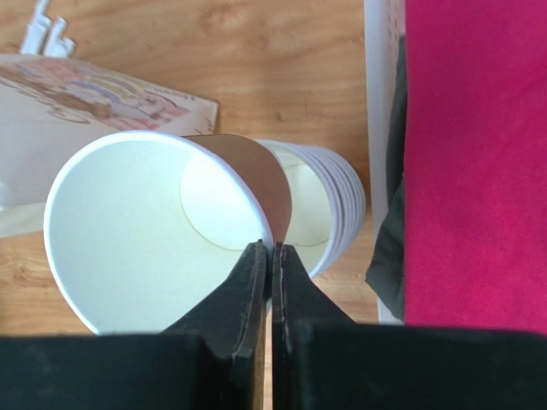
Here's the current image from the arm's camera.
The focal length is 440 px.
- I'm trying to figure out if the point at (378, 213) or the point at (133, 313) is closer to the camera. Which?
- The point at (133, 313).
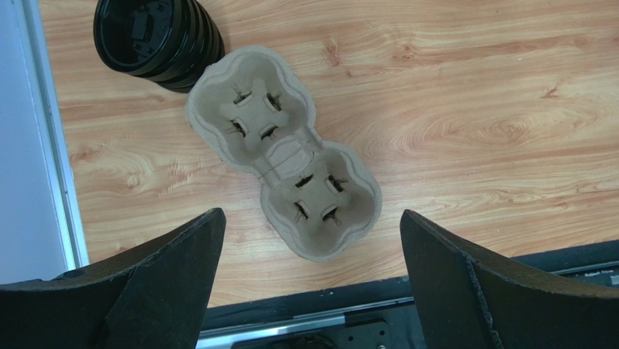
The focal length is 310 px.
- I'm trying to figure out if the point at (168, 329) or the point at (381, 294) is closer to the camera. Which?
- The point at (168, 329).
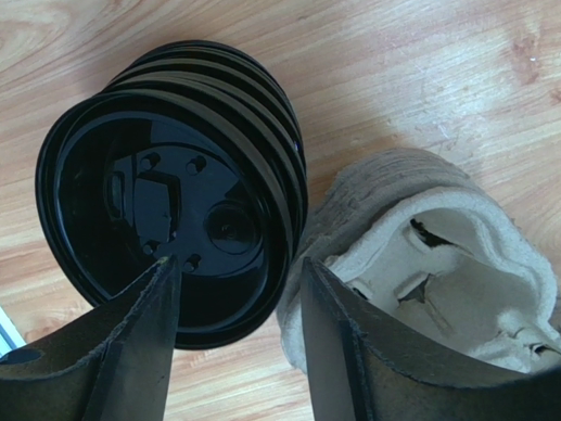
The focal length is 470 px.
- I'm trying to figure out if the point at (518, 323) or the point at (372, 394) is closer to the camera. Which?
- The point at (372, 394).
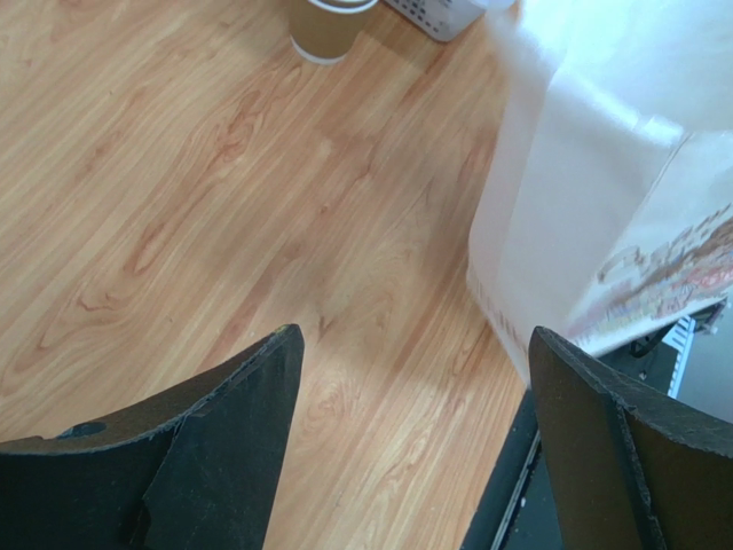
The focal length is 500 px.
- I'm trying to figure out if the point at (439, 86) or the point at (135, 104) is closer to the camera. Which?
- The point at (135, 104).
